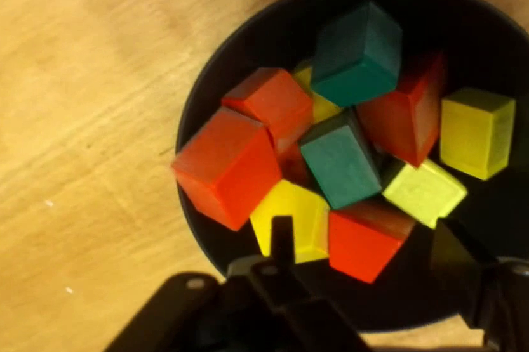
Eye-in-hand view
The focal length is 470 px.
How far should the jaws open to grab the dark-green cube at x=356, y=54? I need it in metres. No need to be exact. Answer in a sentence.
Measured across, the dark-green cube at x=356, y=54 comes to 0.04 m.
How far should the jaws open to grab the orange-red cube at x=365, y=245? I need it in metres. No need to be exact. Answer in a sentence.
Measured across, the orange-red cube at x=365, y=245 comes to 0.04 m.
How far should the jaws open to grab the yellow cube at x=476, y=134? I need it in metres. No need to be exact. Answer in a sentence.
Measured across, the yellow cube at x=476, y=134 comes to 0.03 m.
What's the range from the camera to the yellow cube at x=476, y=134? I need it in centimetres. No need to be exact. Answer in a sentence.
The yellow cube at x=476, y=134 sits 21 cm from the camera.
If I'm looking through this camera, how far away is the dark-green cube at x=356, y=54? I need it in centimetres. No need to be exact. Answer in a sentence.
Looking through the camera, the dark-green cube at x=356, y=54 is about 19 cm away.
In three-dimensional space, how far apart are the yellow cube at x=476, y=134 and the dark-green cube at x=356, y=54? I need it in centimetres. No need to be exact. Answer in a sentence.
A string stretched from the yellow cube at x=476, y=134 to the dark-green cube at x=356, y=54 would measure 7 cm.
